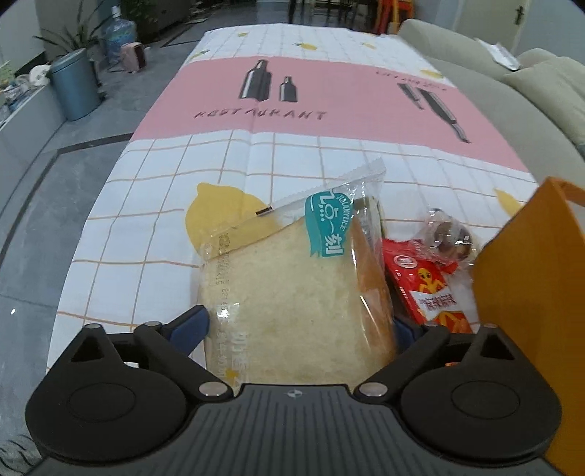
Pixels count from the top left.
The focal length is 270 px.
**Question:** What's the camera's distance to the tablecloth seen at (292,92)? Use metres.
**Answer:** About 0.349 m

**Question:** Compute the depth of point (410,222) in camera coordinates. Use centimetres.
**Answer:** About 22.6 cm

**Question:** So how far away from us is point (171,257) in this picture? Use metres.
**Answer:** About 0.192 m

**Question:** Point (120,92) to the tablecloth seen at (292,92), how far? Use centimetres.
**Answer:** About 153.4 cm

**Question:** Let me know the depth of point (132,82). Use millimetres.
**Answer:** About 1295 mm

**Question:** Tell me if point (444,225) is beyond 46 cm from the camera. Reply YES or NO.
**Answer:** NO

